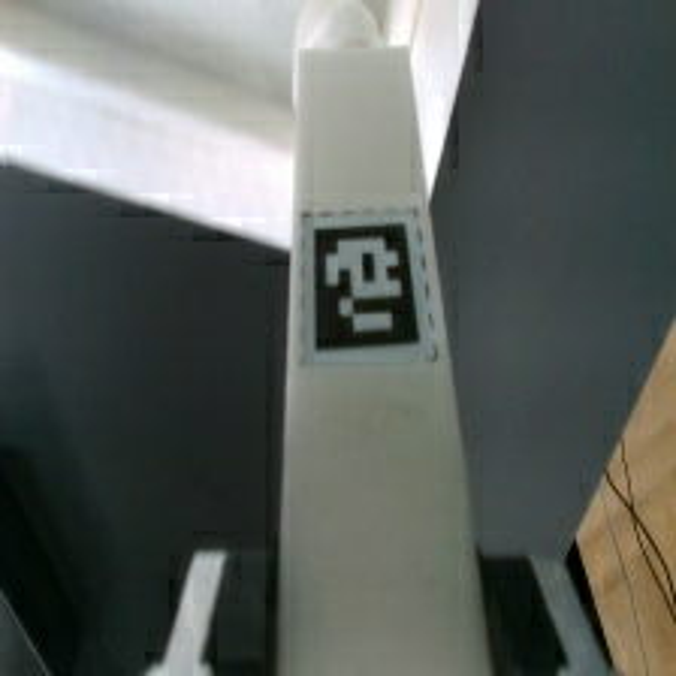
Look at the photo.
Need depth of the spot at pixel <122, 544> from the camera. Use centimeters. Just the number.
32.1
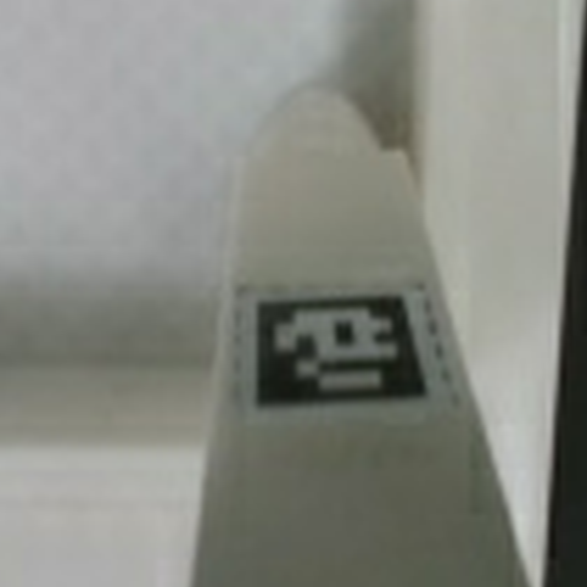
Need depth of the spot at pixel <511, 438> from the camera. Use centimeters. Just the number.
17.4
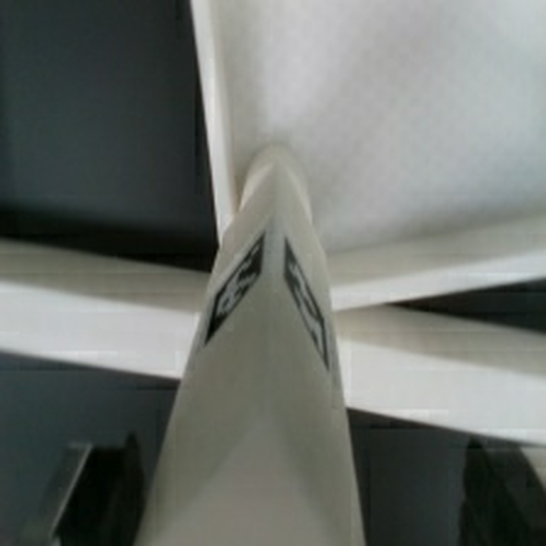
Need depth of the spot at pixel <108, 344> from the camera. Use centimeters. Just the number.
17.9
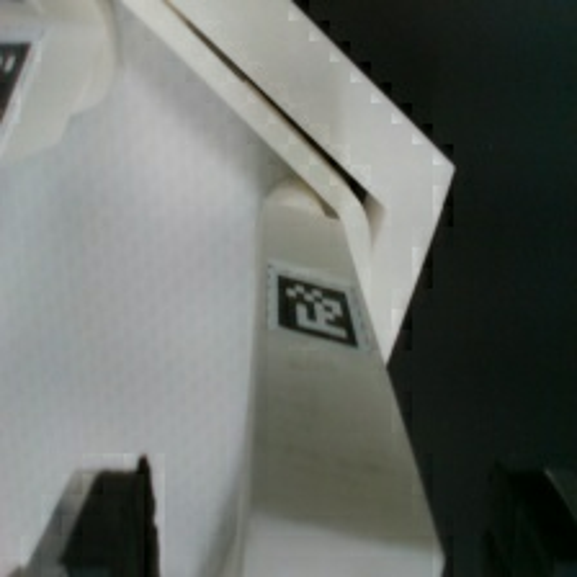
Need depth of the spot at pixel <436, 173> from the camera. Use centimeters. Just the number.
15.8
